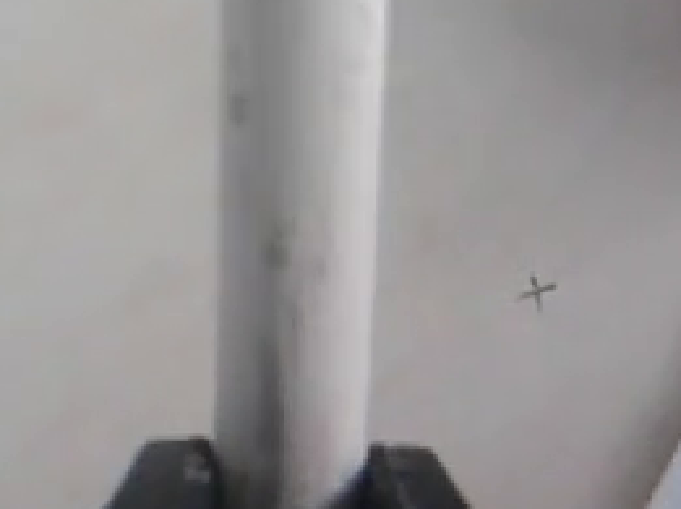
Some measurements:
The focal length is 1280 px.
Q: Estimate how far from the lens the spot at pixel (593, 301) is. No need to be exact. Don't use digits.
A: Thirty-two centimetres
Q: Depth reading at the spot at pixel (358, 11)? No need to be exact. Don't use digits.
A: Ten centimetres
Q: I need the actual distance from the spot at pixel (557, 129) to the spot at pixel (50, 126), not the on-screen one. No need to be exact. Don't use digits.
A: Thirteen centimetres
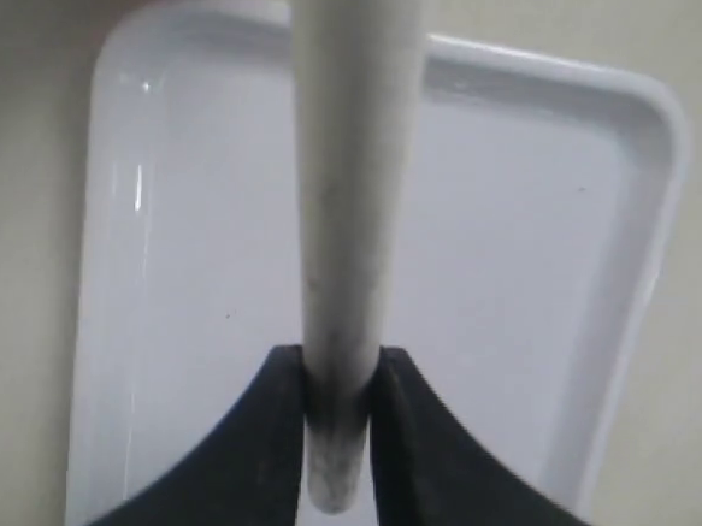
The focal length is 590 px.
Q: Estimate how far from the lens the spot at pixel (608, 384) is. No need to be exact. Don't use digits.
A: Twenty-three centimetres
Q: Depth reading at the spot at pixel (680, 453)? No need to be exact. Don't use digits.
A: Twenty-six centimetres
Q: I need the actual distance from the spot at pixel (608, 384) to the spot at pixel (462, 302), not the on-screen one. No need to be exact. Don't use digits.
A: Seven centimetres
